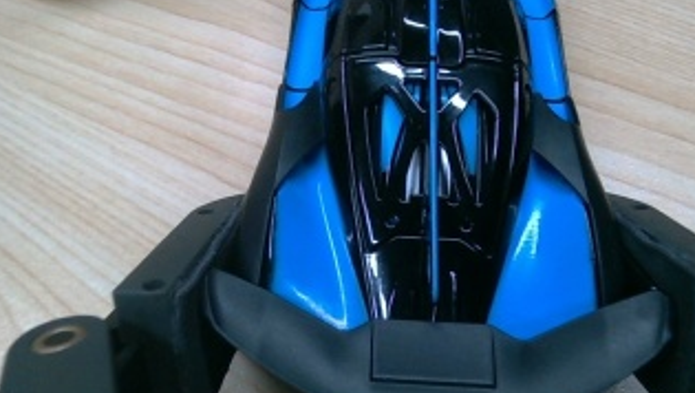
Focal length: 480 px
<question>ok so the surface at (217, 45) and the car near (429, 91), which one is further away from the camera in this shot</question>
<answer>The surface at (217, 45)</answer>
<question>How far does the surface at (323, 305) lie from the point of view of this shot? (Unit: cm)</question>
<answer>6.8 cm</answer>
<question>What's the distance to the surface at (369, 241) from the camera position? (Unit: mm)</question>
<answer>71 mm</answer>
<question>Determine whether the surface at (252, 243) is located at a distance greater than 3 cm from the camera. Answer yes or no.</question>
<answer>Yes</answer>
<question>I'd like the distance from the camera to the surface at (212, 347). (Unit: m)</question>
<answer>0.072 m</answer>
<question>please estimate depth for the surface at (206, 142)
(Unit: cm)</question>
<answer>12.6 cm</answer>
